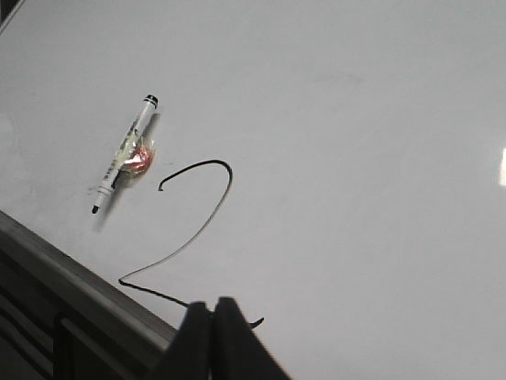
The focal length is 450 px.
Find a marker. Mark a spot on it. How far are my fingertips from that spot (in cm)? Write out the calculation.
Where the fingertips would meet: pixel (219, 332), depth ≈ 11.7 cm
Marker: pixel (134, 135), depth ≈ 45.7 cm
Ahead = object depth - fingertip depth = 45.7 - 11.7 = 34.0 cm
Right of the fingertips ≈ -8.4 cm
Down from the fingertips ≈ -10.8 cm
Distance = sqrt(ahead^2 + right^2 + down^2) = sqrt(34.0^2 + (-8.4)^2 + (-10.8)^2) = 36.6 cm
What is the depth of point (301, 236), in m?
0.341
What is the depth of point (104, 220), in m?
0.458
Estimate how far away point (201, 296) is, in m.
0.364
